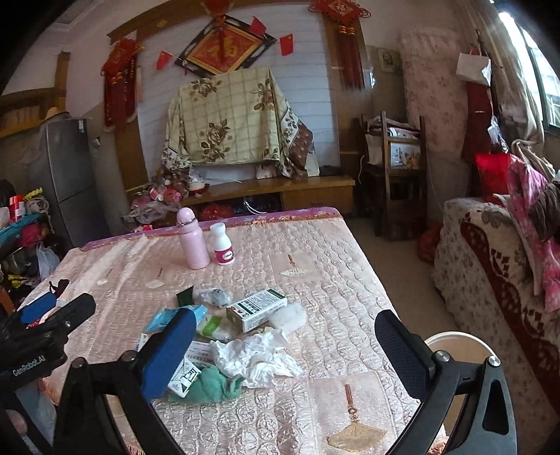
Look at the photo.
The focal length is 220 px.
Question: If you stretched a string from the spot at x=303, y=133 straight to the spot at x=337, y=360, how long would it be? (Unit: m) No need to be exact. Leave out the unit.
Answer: 1.59

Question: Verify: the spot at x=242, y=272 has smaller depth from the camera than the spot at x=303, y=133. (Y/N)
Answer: Y

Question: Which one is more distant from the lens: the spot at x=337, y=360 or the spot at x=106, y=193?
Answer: spot at x=106, y=193

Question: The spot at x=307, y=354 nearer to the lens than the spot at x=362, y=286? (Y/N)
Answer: Y

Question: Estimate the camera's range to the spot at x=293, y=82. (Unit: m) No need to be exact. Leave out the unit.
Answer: 1.37

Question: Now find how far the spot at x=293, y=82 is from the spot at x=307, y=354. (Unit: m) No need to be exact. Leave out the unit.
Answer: 1.84

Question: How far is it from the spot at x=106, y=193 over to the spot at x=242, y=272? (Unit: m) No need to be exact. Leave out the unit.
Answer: 2.23

